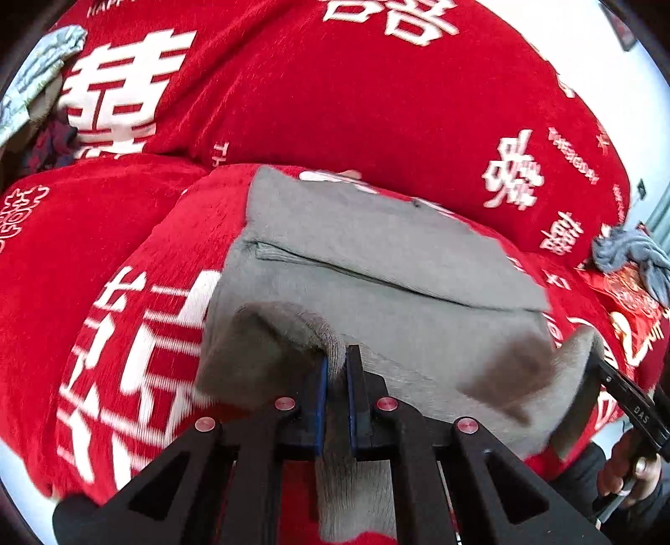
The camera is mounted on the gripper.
[request] What's the z-distance of the spot at pixel 546,232 from the camera? [mm] Digits only.
[reply] 546
[request] Straight-line distance, the spot at pixel 386,134 to the spot at pixel 546,232? [mm] Digits only.
[reply] 547
[request] Compared with the spot at pixel 156,312, is the spot at pixel 503,193 farther from the camera? (yes/no)
[reply] Yes.
[request] What's farther from the viewpoint: the spot at pixel 350,190 or the spot at pixel 433,439?
[reply] spot at pixel 350,190
[request] How far off is the spot at pixel 386,134 from whoever took this picture? [mm] Digits only.
[reply] 377
